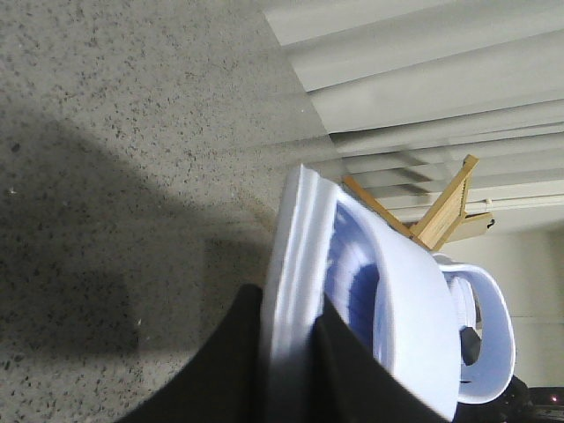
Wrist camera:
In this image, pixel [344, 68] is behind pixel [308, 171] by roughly 54.4 centimeters.
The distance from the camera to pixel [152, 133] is 28.1 centimeters.
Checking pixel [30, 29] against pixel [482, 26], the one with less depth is pixel [30, 29].
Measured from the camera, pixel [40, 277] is 19.1 centimeters away.
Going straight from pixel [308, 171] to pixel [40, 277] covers 14.6 centimeters.
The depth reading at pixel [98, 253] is 22.5 centimeters.
